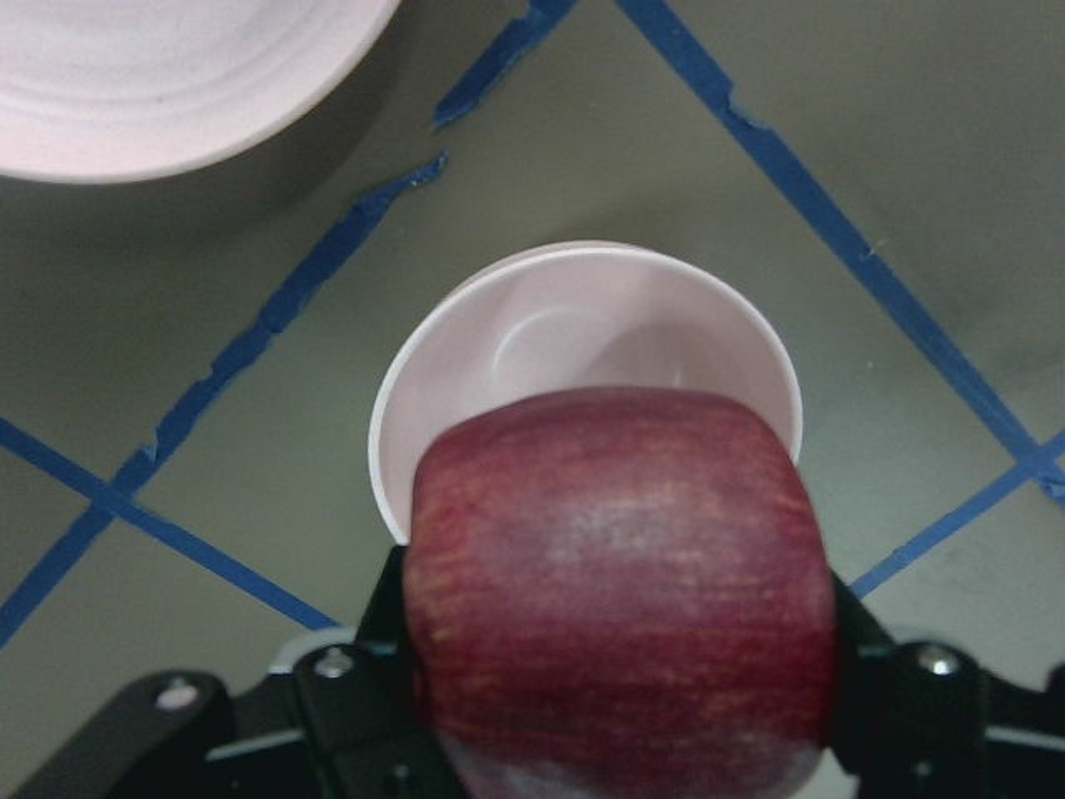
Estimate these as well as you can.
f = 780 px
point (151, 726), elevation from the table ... 17 centimeters
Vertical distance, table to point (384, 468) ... 6 centimeters
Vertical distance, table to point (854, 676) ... 16 centimeters
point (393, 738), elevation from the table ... 17 centimeters
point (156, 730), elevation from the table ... 17 centimeters
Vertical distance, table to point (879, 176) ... 0 centimeters
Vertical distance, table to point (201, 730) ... 17 centimeters
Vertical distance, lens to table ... 24 centimeters
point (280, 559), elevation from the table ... 0 centimeters
